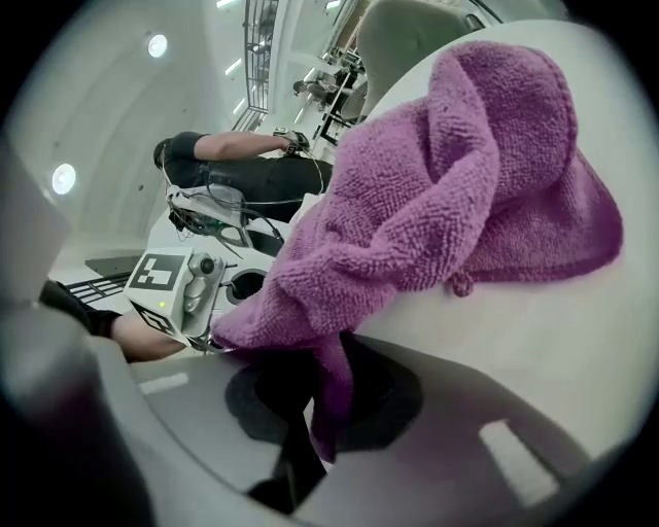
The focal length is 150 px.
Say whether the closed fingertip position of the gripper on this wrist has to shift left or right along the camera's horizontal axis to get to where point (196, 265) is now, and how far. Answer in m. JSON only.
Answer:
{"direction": "left", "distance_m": 0.140}

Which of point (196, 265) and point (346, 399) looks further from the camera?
point (196, 265)

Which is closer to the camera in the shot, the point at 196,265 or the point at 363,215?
the point at 363,215

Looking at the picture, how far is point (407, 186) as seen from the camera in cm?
6.1

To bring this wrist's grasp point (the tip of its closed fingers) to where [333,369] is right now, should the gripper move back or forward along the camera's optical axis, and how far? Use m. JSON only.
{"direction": "back", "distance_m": 0.032}

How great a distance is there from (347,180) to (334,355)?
0.090m

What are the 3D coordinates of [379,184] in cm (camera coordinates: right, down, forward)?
(2.2, -3.2, 6.3)

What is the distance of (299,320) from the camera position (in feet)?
0.247

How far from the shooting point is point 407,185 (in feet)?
0.200

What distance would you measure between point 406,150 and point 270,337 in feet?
0.364

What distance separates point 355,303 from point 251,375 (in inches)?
2.13

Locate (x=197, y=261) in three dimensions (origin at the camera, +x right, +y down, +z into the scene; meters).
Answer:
(-0.148, 0.004, 0.145)

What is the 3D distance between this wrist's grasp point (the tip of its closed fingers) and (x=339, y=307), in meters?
0.049

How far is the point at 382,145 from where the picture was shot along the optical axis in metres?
0.058

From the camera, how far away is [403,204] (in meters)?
0.063

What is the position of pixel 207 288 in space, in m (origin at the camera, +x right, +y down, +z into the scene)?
(-0.138, 0.035, 0.151)

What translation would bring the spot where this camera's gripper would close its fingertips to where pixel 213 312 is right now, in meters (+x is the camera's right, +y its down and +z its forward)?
(-0.119, 0.006, 0.037)

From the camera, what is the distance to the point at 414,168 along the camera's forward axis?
0.193ft

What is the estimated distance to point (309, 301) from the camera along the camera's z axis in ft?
0.230

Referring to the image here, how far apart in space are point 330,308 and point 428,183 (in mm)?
73

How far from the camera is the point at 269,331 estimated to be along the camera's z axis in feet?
0.238

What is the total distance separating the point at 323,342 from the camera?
0.267 feet

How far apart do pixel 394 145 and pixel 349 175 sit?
0.025 metres

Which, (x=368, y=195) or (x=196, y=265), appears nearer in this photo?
(x=368, y=195)
